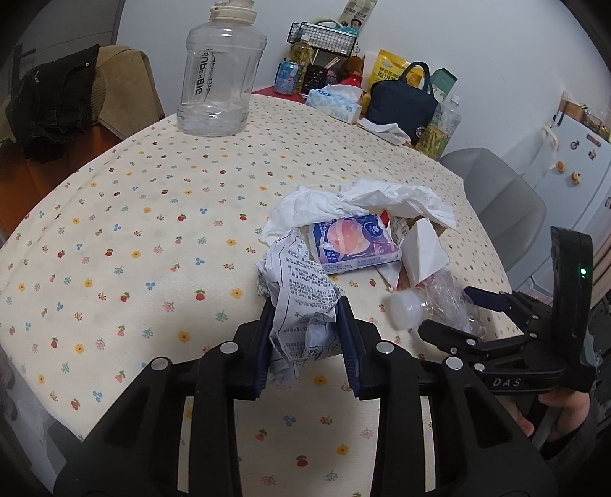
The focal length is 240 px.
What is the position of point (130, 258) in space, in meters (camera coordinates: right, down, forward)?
(-0.134, 0.010, 0.143)

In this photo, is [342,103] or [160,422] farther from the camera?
[342,103]

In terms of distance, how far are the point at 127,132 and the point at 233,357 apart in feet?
1.669

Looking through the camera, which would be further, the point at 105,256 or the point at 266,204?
the point at 266,204

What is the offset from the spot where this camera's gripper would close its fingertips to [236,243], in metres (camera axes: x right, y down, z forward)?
(-0.056, -0.036, 0.056)

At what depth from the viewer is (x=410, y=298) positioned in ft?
0.552

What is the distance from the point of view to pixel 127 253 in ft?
0.474

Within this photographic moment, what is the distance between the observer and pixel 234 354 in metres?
0.071

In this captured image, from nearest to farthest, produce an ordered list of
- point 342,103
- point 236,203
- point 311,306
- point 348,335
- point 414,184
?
point 348,335, point 311,306, point 236,203, point 414,184, point 342,103

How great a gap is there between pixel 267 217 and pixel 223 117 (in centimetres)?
20.1

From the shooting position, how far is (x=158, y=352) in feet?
0.361

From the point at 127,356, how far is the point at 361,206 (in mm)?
223

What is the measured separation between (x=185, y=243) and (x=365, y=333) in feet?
0.491

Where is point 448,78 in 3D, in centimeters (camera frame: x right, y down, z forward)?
(60.6, -70.3, 66.1)

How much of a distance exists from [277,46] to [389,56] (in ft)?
1.612

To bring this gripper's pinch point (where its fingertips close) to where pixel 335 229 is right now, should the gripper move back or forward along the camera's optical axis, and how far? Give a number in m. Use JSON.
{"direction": "forward", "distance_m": 0.073}

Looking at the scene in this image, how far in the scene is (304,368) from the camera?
0.439 feet

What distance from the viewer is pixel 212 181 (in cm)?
23.2

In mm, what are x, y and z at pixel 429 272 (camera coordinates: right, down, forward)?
(103, 23, 175)

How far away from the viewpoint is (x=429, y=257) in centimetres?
17.7

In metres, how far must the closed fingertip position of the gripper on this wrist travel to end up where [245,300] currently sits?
0.048

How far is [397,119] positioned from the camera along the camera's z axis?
0.626 m

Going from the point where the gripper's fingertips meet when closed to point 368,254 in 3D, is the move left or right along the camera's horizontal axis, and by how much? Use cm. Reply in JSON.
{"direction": "right", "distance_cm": 5.2}

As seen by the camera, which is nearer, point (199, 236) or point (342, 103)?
point (199, 236)

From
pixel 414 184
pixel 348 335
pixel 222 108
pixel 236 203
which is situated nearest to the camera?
pixel 348 335

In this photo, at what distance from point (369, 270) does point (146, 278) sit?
187mm

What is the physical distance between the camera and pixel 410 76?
63.1cm
